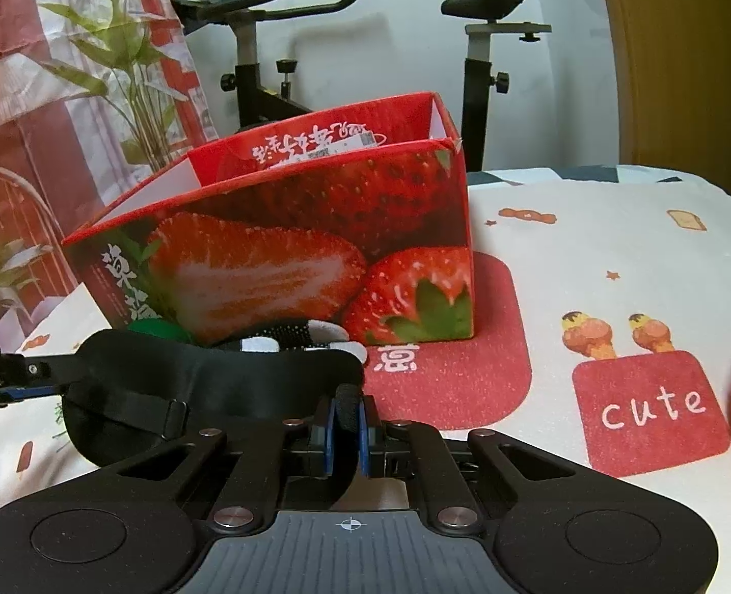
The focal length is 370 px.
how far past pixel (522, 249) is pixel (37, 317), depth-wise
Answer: About 12.1cm
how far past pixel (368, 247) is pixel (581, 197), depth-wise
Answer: About 16.3cm
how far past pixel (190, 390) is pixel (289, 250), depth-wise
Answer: About 5.2cm
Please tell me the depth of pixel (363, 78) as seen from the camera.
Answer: About 107.5cm
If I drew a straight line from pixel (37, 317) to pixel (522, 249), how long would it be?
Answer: About 67.1cm
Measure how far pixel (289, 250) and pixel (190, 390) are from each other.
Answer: About 9.8cm
